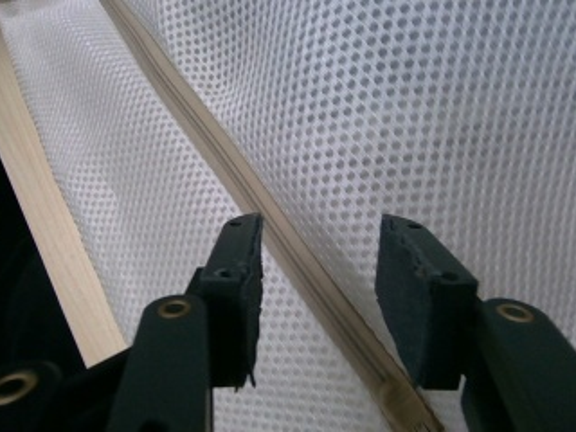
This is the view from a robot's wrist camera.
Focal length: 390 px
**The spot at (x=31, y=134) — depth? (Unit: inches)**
10.4

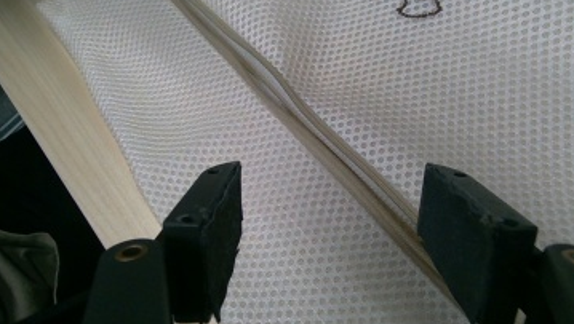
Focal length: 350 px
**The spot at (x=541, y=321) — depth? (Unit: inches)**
2.4

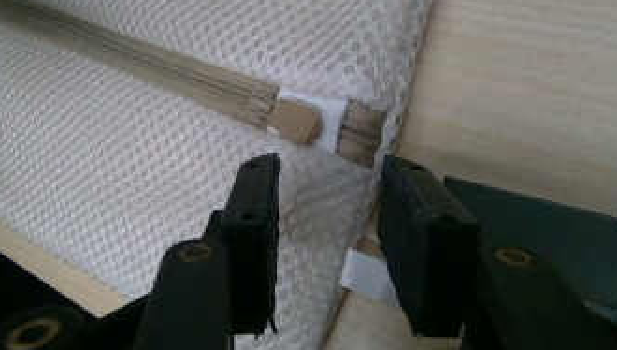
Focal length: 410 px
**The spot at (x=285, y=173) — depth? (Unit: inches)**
4.9

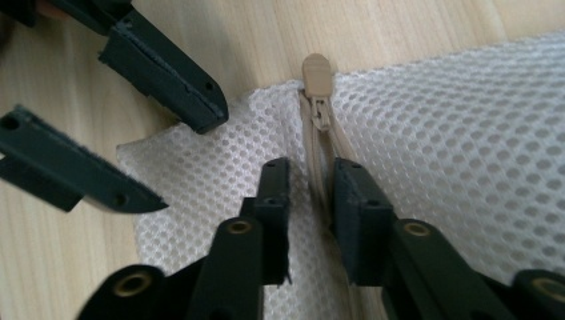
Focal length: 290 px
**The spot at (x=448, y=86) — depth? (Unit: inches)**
4.2

